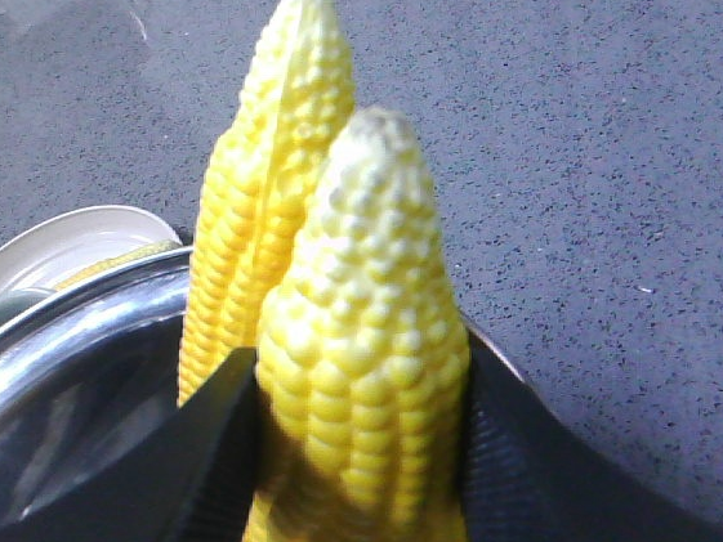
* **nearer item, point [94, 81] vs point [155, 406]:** point [155, 406]
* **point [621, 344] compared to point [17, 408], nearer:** point [17, 408]
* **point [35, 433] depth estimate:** 8.8 inches
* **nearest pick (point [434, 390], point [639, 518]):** point [639, 518]
